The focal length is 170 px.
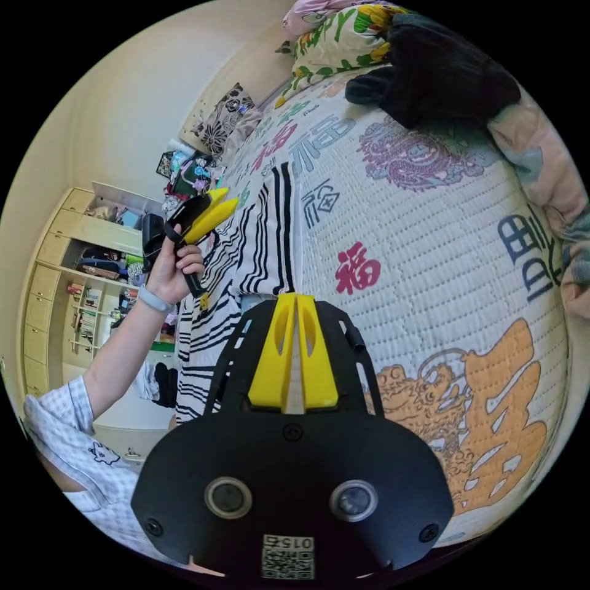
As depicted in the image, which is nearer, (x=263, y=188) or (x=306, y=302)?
(x=306, y=302)

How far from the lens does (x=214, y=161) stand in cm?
120.7

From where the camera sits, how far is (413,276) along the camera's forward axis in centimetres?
11.8

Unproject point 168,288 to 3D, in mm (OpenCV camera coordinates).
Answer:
(-221, -19, 257)

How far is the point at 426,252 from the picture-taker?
4.44 inches

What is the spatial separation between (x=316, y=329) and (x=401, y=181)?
0.173m

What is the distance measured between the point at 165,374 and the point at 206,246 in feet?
2.005

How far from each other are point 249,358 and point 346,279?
12.3cm

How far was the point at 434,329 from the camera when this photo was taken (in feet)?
0.331

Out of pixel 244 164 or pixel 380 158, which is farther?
pixel 244 164

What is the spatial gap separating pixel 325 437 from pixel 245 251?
0.336 metres

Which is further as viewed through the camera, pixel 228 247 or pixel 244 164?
pixel 244 164

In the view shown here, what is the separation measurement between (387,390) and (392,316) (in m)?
0.060

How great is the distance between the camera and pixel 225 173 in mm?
1018

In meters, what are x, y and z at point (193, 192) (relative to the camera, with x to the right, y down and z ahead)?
(-1.169, -1.247, 1.604)

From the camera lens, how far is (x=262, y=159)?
429mm

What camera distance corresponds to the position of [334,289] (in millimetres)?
171

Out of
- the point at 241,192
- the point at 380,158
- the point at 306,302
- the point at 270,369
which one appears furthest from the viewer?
the point at 241,192

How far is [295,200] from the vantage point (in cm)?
24.7

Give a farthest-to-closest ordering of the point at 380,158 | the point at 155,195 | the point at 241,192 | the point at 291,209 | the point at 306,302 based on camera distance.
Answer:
1. the point at 155,195
2. the point at 241,192
3. the point at 291,209
4. the point at 380,158
5. the point at 306,302

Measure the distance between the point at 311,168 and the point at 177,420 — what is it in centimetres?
88.0

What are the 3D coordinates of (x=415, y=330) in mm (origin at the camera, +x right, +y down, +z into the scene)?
(92, 23, 111)

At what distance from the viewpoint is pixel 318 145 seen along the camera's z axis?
0.781ft
